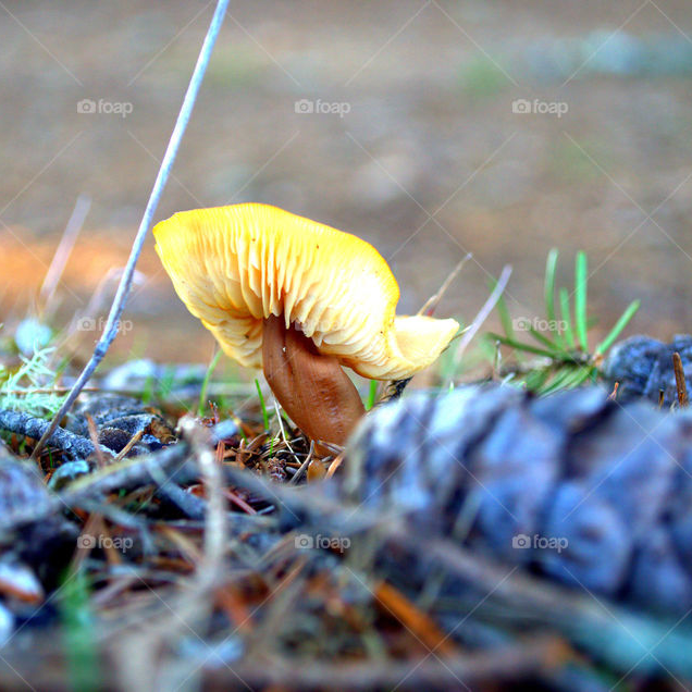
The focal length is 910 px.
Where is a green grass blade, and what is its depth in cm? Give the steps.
Pixel: (581, 299)
Opposite edges: (581, 250), (584, 351)
Apparent size = √((584 − 581)² + (351 − 250)²) = 101 px
Physical size ≈ 1.9 cm
Depth = focal length × physical size / apparent size = 910 × 1.9 / 101 = 17.1 cm
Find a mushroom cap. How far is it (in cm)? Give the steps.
Pixel: (294, 288)
Opposite edges: (152, 232), (444, 347)
Apparent size = √((444 − 152)² + (347 − 232)²) = 314 px
Physical size ≈ 4.7 cm
Depth = focal length × physical size / apparent size = 910 × 4.7 / 314 = 13.6 cm
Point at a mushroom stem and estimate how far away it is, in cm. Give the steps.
Pixel: (309, 383)
Opposite edges: (264, 321), (347, 439)
Apparent size = √((347 − 264)² + (439 − 321)²) = 144 px
Physical size ≈ 2.4 cm
Depth = focal length × physical size / apparent size = 910 × 2.4 / 144 = 15.2 cm
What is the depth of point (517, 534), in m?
0.096
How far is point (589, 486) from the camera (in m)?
0.097
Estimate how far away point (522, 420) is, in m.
0.100
